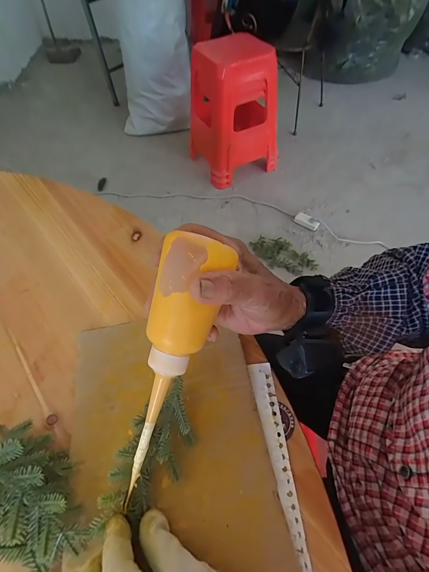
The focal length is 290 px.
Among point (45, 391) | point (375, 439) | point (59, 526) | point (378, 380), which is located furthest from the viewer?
point (378, 380)

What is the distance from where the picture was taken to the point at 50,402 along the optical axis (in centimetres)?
28.3

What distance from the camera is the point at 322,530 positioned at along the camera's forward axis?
0.222 metres

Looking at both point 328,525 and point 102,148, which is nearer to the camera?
point 328,525

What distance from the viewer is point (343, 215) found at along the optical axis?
1508mm

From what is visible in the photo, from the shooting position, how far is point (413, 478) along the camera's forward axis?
26.5 cm

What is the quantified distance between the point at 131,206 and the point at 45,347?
4.372 feet

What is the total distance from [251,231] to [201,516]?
127.2 centimetres

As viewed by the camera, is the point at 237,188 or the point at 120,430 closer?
the point at 120,430

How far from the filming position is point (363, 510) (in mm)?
349

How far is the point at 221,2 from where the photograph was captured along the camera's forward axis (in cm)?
140.4

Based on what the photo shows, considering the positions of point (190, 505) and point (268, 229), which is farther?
point (268, 229)

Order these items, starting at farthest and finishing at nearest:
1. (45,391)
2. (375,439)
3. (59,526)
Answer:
(375,439)
(45,391)
(59,526)

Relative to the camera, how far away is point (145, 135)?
1.861 metres

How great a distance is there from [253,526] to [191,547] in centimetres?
4.7

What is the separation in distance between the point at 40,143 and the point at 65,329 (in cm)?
175.2

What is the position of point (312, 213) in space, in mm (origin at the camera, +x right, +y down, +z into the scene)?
(470, -350, 1409)

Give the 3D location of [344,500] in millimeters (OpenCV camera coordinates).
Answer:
(164, 271, 369)

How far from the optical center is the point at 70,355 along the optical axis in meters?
0.307

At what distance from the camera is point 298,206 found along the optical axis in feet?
5.140

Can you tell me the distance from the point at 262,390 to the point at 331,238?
1.229 metres

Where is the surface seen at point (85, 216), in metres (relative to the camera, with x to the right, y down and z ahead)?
(-0.186, -0.100, 0.421)

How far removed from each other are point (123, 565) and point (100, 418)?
0.371 ft
